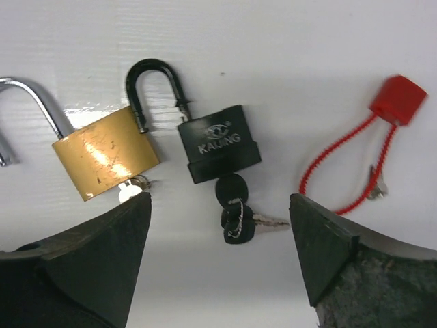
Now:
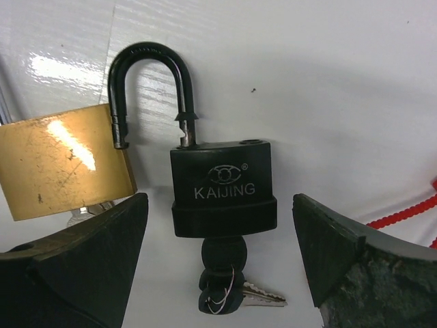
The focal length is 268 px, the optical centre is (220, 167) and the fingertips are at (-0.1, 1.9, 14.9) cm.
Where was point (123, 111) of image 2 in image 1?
[140, 108]
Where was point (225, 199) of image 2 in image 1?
[221, 148]
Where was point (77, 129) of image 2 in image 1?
[113, 127]
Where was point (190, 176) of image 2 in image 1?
[194, 139]
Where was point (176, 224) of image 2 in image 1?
[193, 175]
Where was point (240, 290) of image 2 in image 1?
[252, 221]
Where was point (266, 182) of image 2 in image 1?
[246, 131]
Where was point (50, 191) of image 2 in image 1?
[104, 173]
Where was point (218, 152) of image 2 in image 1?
[209, 118]
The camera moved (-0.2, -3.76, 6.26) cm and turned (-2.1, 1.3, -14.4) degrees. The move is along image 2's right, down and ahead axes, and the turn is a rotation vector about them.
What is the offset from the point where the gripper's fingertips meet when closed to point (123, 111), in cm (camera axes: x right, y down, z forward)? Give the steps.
In image 1: (140, 108)
Lens distortion: small
Without the rotation = (140, 108) rotated by (2.1, -1.3, 14.4) degrees = (151, 78)
Parallax in y = 78 - 111 = -33 px
Pixels from centre = 78 - 167 = -89 px
Depth = (focal length * move down - pixels from centre * move ahead) / parallax = (268 * (-3.76) - (-89) * 6.26) / (-33) = (-1007.68 - (-557.14)) / (-33) = -450.54 / (-33) = 13.7 cm
Right of the camera = (x - centre x) * depth / focal length = (123 - 220) * 13.7 / 268 = -5.0 cm
Down from the camera = (y - centre y) * depth / focal length = (111 - 167) * 13.7 / 268 = -2.9 cm
Offset = (right, down, depth) - fingertips = (-5.0, -2.9, 13.7) - (-0.1, 1.9, 14.9) = (-4.9, -4.8, -1.2) cm
Would closing now pinch that exact spot? no
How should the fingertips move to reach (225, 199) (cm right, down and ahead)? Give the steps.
In image 1: (221, 148)
Lens distortion: small
Without the rotation = (221, 148) rotated by (2.1, -1.3, 14.4) degrees = (221, 138)
Parallax in y = 138 - 199 = -61 px
Pixels from centre = 138 - 167 = -29 px
Depth = (focal length * move down - pixels from centre * move ahead) / parallax = (268 * (-3.76) - (-29) * 6.26) / (-61) = (-1007.68 - (-181.54)) / (-61) = -826.14 / (-61) = 13.5 cm
Right of the camera = (x - centre x) * depth / focal length = (225 - 220) * 13.5 / 268 = 0.3 cm
Down from the camera = (y - centre y) * depth / focal length = (199 - 167) * 13.5 / 268 = 1.6 cm
Offset = (right, down, depth) - fingertips = (0.3, 1.6, 13.5) - (-0.1, 1.9, 14.9) = (0.4, -0.3, -1.4) cm
Would closing now pinch that exact spot? maybe
